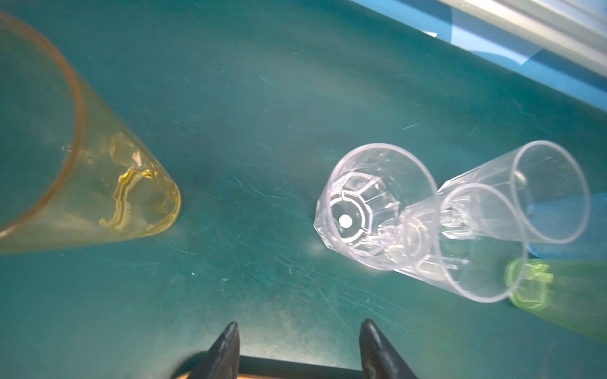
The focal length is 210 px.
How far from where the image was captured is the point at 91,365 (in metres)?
0.175

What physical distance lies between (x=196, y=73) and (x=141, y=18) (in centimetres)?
7.5

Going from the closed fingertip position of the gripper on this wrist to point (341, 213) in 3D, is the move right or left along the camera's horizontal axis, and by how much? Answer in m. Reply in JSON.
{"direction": "right", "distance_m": 0.048}

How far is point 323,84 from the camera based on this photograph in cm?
25.2

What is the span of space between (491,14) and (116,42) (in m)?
0.384

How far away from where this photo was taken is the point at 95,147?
0.267 feet

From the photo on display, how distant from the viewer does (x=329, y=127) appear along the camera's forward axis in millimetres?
246

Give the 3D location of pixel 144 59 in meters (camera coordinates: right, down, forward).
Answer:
(-0.158, -0.143, 0.217)

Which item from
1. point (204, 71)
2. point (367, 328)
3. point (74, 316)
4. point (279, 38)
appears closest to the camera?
point (367, 328)

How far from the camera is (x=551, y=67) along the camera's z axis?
0.988ft

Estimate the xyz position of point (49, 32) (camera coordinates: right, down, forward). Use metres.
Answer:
(-0.238, -0.159, 0.203)

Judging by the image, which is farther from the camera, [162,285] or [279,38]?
[279,38]

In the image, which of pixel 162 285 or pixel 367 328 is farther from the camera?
pixel 162 285

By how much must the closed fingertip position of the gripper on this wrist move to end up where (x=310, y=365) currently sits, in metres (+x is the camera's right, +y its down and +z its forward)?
(0.012, 0.092, 0.113)

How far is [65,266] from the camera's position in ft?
0.595

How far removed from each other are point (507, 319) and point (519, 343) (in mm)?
30

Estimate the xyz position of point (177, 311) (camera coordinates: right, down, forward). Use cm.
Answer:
(-11.0, 8.7, 19.2)

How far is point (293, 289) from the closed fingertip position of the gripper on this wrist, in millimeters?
123

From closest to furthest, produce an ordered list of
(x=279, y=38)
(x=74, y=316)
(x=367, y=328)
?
(x=367, y=328) < (x=74, y=316) < (x=279, y=38)

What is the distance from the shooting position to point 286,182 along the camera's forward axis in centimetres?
22.7

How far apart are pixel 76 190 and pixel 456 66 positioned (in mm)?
410

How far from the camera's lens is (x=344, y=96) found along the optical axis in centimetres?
25.5

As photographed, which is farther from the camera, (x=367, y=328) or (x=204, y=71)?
(x=204, y=71)

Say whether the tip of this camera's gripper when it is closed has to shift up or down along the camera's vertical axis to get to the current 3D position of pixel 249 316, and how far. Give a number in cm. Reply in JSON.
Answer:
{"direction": "down", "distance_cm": 4.5}

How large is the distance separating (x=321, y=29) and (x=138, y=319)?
349mm

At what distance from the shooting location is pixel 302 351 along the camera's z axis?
0.208 metres

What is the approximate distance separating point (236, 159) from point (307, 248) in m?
0.114
